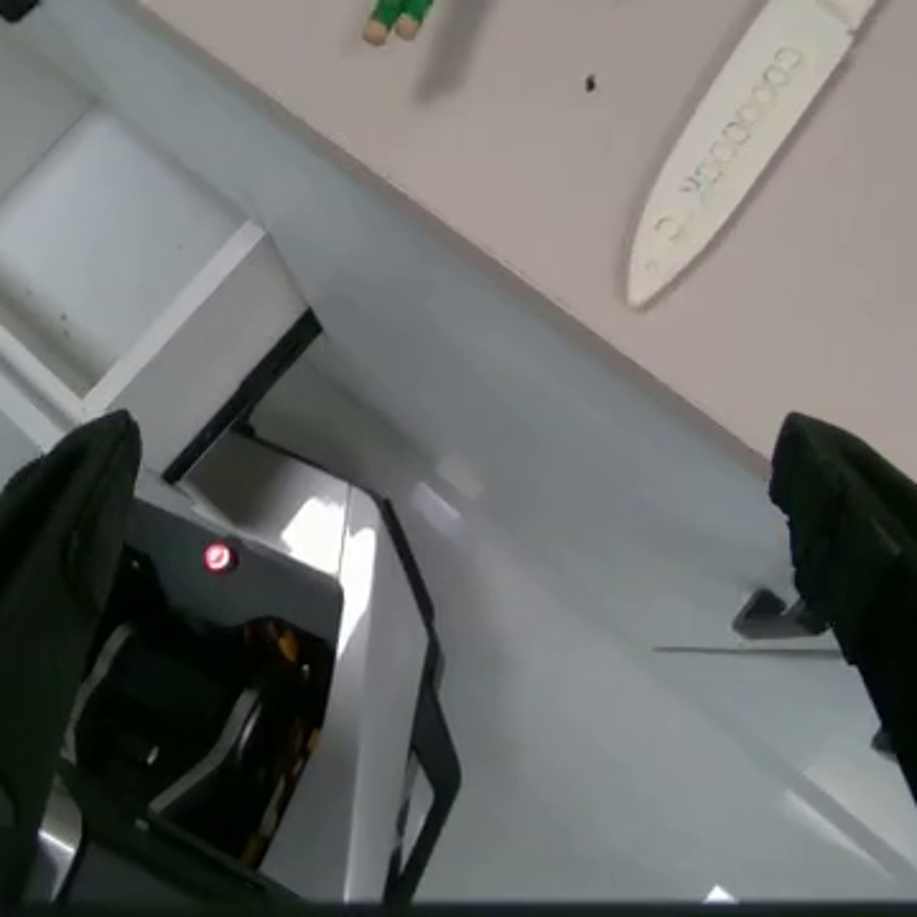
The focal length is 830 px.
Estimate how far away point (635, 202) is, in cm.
25.3
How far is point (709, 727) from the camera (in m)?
0.905
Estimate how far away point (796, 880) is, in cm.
87.9
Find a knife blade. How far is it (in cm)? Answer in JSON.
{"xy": [739, 141], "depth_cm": 24.6}
